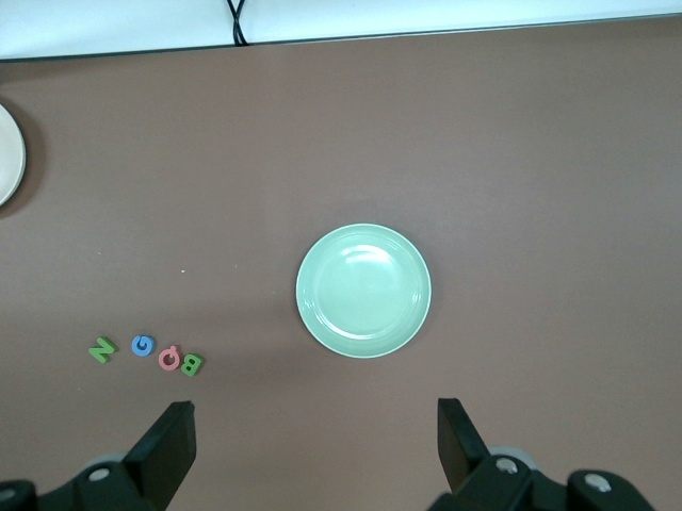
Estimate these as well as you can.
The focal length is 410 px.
Query: Give the depth of pixel (426, 166) relative to the camera. I need it in inches.
Result: 24.6 inches
Query: what depth is pixel (285, 72) at
I need it in inches.
Result: 24.7 inches
Query: camera to pixel (22, 417) distance pls
I need it in inches.
Result: 25.0 inches
